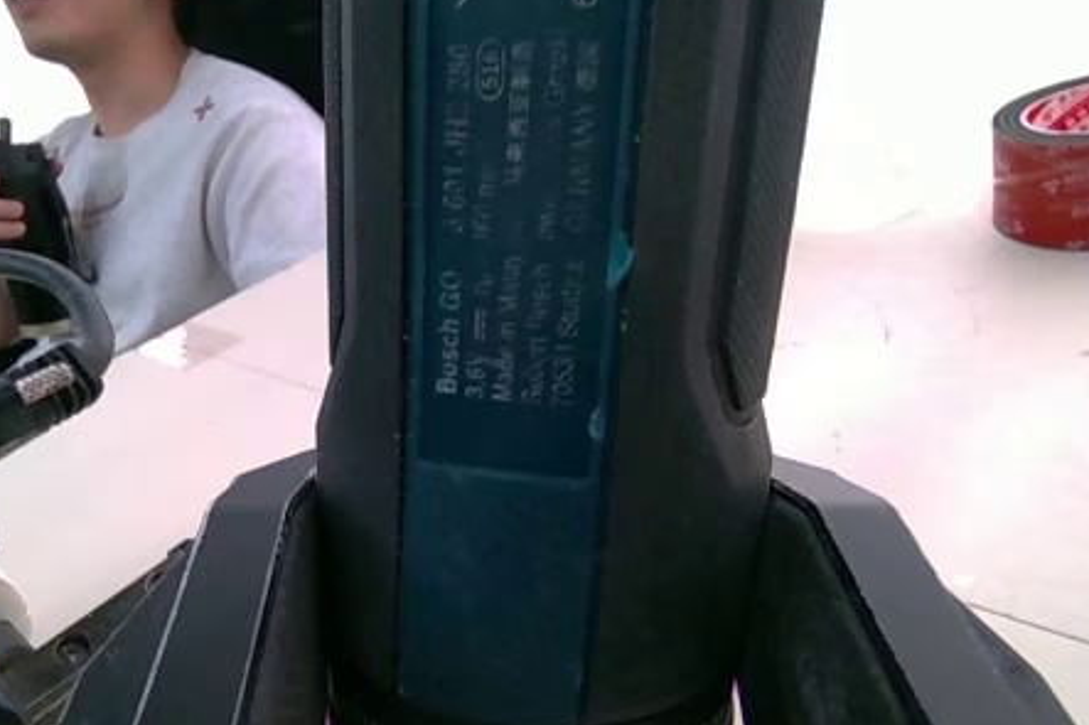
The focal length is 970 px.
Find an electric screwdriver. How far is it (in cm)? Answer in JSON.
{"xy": [571, 50], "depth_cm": 6.1}
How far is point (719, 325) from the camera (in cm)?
6.7
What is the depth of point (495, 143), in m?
0.064
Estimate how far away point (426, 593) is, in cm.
7.5
